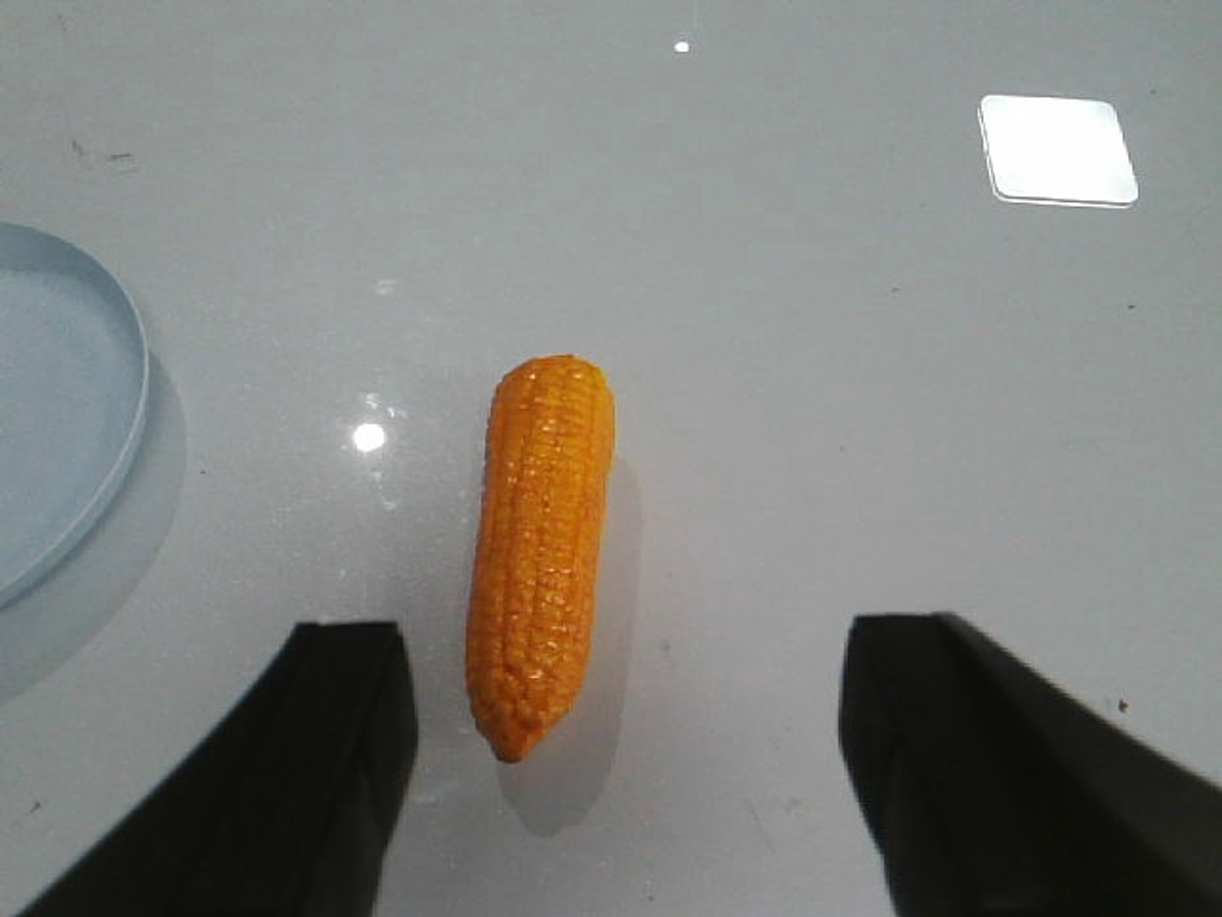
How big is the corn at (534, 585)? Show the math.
Real span ≈ 13.3 cm
Opposite edges: (516, 758), (559, 355)
Span in the image = √((559 - 516)² + (758 - 355)²) = 405 px
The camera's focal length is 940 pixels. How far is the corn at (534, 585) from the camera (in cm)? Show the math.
Distance from the camera = focal length × real span / span in the image = 940 × 13.3 / 405 = 30.9 cm
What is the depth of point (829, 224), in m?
0.42
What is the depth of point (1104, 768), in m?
0.08
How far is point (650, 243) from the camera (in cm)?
41.2
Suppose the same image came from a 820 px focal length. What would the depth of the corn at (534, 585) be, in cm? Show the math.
Distance from the camera = focal length × real span / span in the image = 820 × 13.3 / 405 = 26.9 cm
